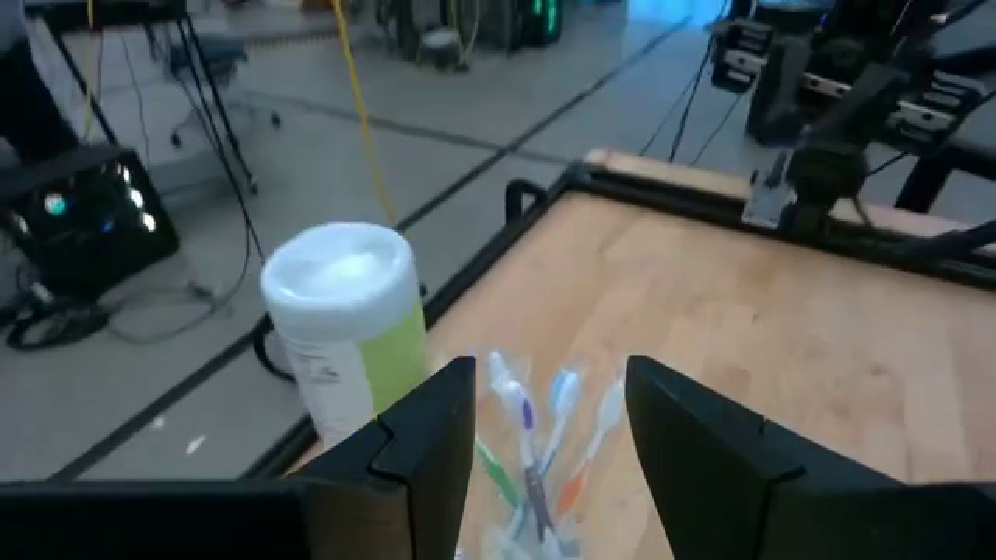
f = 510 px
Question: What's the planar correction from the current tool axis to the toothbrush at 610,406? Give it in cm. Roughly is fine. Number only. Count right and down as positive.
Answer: [10, 23]

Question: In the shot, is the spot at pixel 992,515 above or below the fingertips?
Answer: below

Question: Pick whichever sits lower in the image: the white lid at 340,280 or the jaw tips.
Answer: the jaw tips

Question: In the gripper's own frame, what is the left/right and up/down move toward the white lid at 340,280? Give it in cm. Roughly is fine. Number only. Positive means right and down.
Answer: [-12, 5]

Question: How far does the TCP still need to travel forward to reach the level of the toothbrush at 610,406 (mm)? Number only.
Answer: 334

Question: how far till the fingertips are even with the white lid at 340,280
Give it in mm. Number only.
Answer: 214

